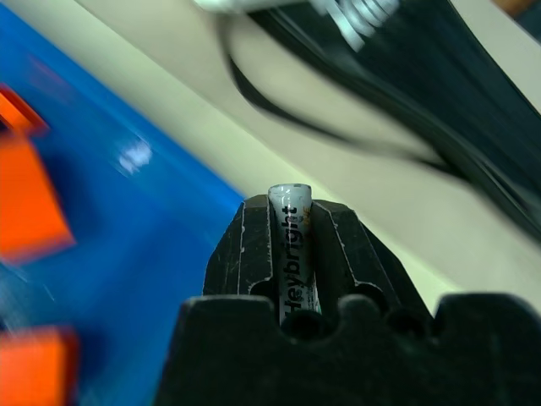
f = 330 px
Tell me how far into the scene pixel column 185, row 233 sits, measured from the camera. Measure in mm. 190 millimetres
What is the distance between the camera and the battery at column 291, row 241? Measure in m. 0.097 metres
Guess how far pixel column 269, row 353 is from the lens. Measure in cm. 5.1 centimetres
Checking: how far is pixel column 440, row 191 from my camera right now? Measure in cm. 29.6 centimetres
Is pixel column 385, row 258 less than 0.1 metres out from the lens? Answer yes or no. yes
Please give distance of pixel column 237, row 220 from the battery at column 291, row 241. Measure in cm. 2.0 centimetres
